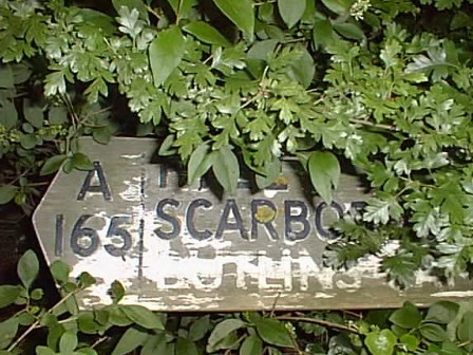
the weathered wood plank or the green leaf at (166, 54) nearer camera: The green leaf
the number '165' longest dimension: 0.1 metres
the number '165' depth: 1.5 metres
